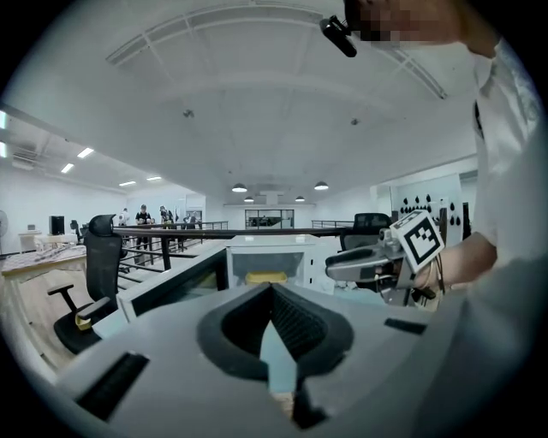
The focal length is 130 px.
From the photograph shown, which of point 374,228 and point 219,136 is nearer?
point 374,228

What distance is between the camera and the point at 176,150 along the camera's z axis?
2.396 metres

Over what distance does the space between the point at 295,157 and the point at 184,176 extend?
3.598m

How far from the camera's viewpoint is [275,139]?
334.9cm

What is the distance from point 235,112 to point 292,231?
2.929 m

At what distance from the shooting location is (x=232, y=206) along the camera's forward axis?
757.3cm

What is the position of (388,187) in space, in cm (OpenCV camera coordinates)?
(462.4, -126.8, 413.5)

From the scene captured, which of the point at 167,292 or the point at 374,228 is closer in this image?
the point at 167,292

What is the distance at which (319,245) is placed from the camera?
1.531 feet

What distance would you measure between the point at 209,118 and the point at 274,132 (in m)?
1.668

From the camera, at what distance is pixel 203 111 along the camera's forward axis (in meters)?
2.057

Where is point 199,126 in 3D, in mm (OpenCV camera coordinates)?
(-1747, -2204, 2416)

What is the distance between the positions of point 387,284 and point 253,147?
425.4 cm

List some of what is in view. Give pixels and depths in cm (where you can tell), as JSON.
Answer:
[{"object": "container", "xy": [266, 278], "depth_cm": 55.5}, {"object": "microwave", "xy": [270, 254]}]

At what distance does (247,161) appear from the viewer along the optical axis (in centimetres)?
436.5

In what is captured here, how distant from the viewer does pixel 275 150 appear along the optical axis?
389.2 cm

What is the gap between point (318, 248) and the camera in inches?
18.41

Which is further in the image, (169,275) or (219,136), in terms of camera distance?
(219,136)
